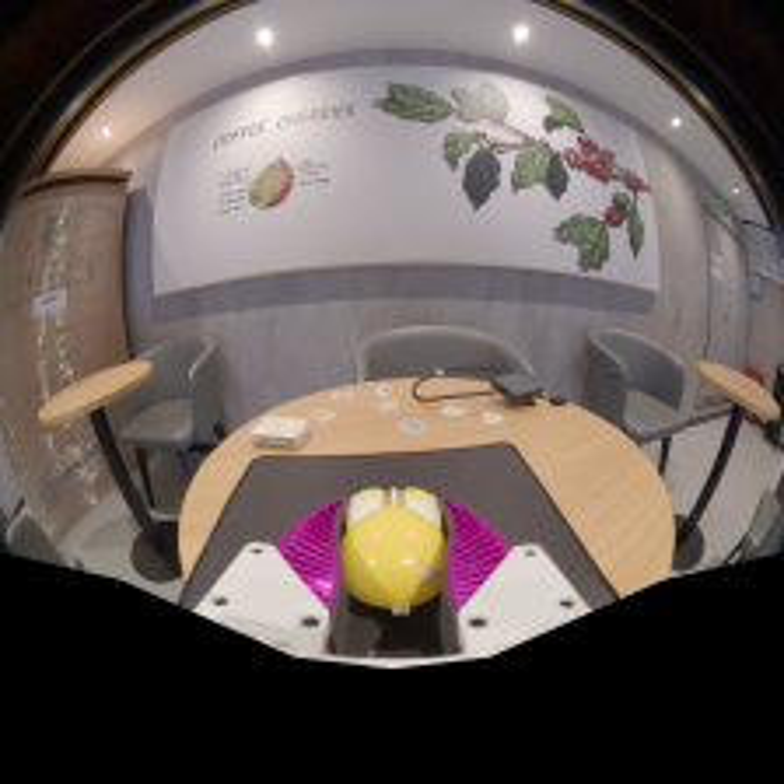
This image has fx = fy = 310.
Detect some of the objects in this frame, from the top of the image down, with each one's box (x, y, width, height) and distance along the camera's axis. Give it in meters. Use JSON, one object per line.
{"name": "gray chair", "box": [357, 326, 179, 56], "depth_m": 1.125}
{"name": "gray chair", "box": [584, 329, 102, 147], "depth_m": 1.383}
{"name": "gray chair", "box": [112, 336, 112, 172], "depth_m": 1.302}
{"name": "black electronic device", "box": [490, 374, 52, 32], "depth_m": 0.432}
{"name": "small round wooden table", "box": [178, 378, 498, 217], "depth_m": 0.260}
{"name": "white card stack", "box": [252, 416, 56, 32], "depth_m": 0.350}
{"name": "black mat", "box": [182, 444, 434, 165], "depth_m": 0.275}

